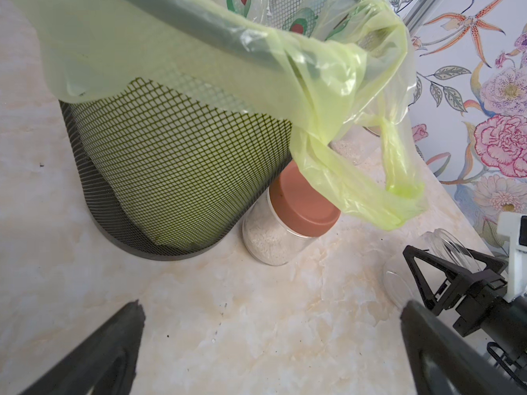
Approach-axis distance from fingertips to the reddish-brown lid seen at (304, 210), please. (in centimetres) Digits only.
Answer:
15.8
The reddish-brown lid seen at (304, 210): left or right of the hand?
Answer:
right
